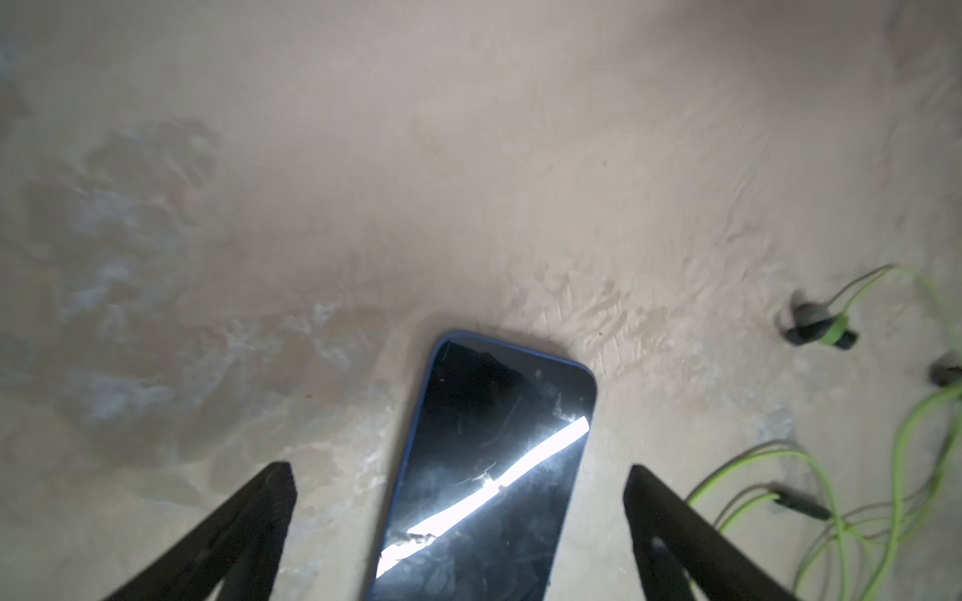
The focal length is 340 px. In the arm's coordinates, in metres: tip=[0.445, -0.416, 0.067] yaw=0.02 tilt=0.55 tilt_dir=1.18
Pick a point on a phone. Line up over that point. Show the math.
Phone: pixel (495, 468)
Where the gripper would land: (445, 435)
Error right in the picture ≈ 0.021 m
Error up in the picture ≈ -0.014 m
Picture right, in the arm's axes = (cos(yaw), sin(yaw)) = (cos(0.02), sin(0.02)) = (1.000, 0.020)
Picture up, in the arm's axes = (-sin(yaw), cos(yaw)) = (-0.020, 1.000)
Move = error right · picture right + error up · picture up = 0.021 · (1.000, 0.020) + (-0.014) · (-0.020, 1.000) = (0.021, -0.014) m
Goal = tip + move = (0.445, -0.416) + (0.021, -0.014) = (0.466, -0.430) m
Length of the move = √(0.021² + (-0.014)²) = 0.025 m
Lined up before the move (within 0.02 m)? 0.025 ≥ 0.02, so no
